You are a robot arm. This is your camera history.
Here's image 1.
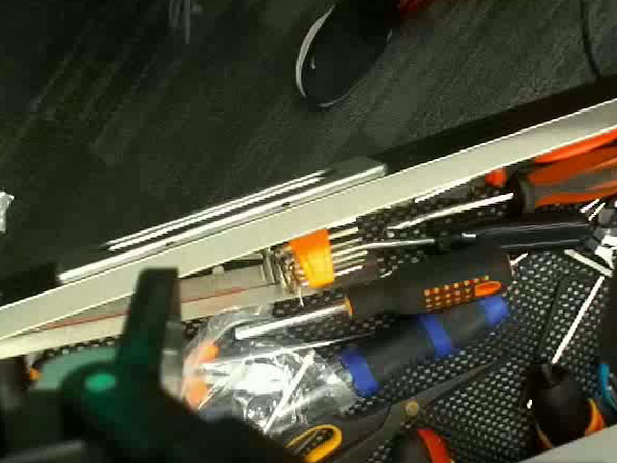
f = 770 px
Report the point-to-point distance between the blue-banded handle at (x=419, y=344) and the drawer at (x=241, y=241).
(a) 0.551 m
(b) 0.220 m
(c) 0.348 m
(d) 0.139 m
(d) 0.139 m

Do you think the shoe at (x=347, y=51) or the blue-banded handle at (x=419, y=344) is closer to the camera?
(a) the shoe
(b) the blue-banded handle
(b) the blue-banded handle

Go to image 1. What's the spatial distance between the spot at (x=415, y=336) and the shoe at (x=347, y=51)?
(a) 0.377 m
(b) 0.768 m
(b) 0.768 m

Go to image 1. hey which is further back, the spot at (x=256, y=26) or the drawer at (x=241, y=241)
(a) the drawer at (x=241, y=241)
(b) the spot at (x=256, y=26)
(b) the spot at (x=256, y=26)

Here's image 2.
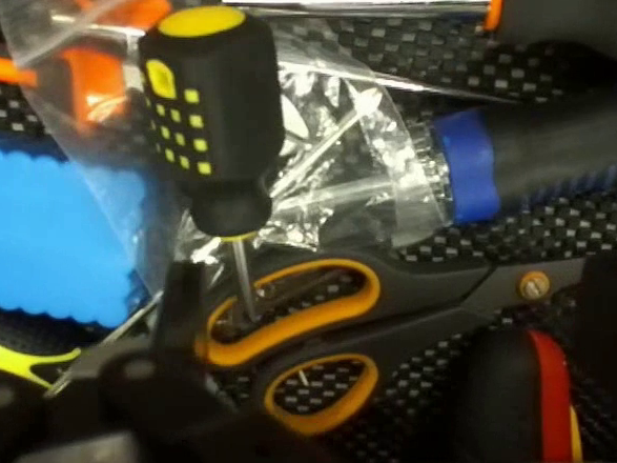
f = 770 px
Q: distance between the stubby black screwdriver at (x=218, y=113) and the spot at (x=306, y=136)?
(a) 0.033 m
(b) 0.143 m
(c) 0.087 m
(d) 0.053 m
(d) 0.053 m

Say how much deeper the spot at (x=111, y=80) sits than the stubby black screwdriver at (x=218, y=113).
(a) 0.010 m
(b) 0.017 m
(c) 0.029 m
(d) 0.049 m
(c) 0.029 m

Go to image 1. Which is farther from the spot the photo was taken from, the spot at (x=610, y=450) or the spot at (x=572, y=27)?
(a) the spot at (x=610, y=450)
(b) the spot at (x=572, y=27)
(b) the spot at (x=572, y=27)

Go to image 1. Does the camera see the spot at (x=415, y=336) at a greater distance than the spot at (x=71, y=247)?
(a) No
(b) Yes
(a) No

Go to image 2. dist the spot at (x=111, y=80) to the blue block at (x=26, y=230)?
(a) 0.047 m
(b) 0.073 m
(a) 0.047 m

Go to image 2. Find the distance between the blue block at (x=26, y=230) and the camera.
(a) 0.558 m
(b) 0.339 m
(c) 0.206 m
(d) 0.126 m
(c) 0.206 m

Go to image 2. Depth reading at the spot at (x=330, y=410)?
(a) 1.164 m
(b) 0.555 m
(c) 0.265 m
(c) 0.265 m

